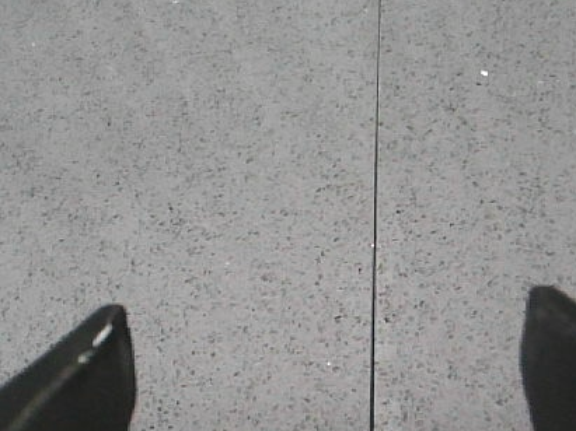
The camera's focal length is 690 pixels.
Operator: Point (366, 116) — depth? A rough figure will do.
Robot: 40 cm
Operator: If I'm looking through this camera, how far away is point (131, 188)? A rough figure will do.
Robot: 41 cm
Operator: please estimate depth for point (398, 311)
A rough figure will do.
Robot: 33 cm
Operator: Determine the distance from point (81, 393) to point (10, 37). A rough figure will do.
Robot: 50 cm
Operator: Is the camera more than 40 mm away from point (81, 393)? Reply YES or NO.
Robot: YES
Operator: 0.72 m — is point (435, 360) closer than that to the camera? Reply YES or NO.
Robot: YES
